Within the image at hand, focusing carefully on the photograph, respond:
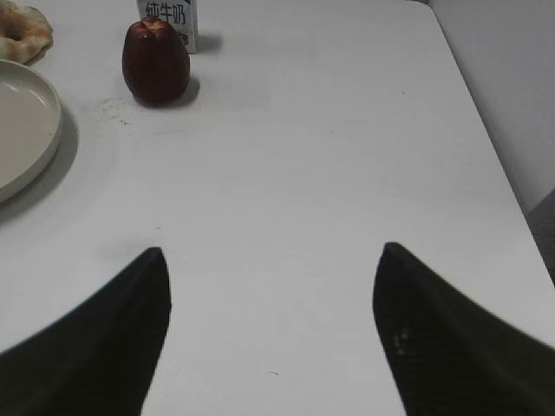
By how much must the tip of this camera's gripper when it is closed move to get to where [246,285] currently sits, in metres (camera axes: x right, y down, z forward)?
(-0.026, 0.051, 0.227)

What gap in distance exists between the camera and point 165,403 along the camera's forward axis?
29.2cm

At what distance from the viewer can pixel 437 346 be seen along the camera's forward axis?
0.271 ft

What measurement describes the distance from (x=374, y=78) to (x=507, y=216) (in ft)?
0.717

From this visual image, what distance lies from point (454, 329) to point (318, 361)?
25.7 cm

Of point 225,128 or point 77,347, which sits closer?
point 77,347

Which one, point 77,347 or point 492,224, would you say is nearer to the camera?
point 77,347

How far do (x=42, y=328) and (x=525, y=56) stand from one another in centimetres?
51.8

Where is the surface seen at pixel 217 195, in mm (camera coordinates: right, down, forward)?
(-59, 3, 402)

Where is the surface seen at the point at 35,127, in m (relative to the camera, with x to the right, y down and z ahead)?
(-0.244, -0.064, 0.429)

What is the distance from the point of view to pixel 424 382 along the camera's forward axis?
3.53 inches

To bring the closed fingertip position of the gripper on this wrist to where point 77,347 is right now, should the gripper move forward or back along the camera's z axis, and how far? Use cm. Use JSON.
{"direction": "back", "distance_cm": 4.8}

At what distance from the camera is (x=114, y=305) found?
88 millimetres

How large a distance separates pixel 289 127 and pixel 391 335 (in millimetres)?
366

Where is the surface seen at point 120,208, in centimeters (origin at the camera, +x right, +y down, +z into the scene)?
(-14.5, 1.5, 39.0)

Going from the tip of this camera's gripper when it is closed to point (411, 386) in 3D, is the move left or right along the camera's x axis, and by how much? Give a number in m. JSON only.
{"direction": "right", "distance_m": 0.031}

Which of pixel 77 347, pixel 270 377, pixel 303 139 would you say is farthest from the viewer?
pixel 303 139

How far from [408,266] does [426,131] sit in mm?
390

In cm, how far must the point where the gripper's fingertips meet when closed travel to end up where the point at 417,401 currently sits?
4.6

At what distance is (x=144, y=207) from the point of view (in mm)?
391

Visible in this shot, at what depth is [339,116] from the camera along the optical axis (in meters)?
0.471

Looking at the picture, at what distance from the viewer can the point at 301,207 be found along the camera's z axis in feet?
1.303

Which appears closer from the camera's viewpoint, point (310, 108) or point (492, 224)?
point (492, 224)

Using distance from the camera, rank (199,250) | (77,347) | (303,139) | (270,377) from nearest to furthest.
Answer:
(77,347) < (270,377) < (199,250) < (303,139)

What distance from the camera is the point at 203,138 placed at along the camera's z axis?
1.463 feet

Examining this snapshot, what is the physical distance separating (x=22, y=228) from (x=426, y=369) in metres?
0.382

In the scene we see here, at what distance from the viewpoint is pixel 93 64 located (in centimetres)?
51.2
